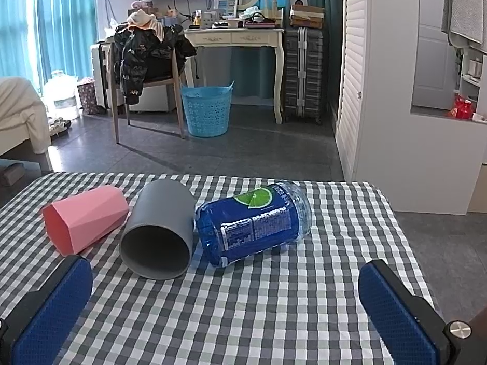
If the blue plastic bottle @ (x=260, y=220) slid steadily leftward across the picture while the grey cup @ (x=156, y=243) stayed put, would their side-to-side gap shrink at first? Yes
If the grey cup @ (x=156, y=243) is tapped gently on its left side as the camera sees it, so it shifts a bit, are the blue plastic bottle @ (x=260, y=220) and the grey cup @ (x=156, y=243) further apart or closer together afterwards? Closer together
